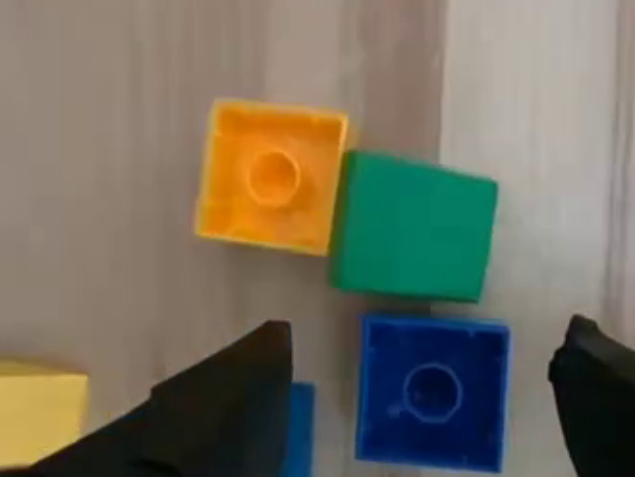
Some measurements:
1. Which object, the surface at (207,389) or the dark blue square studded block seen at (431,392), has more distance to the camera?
dark blue square studded block seen at (431,392)
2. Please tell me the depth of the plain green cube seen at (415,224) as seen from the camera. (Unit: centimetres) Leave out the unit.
13.2
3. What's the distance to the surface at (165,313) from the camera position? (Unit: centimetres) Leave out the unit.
16.8
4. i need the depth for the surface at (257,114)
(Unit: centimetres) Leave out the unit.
14.2
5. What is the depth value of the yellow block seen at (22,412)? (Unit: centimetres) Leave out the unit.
16.3
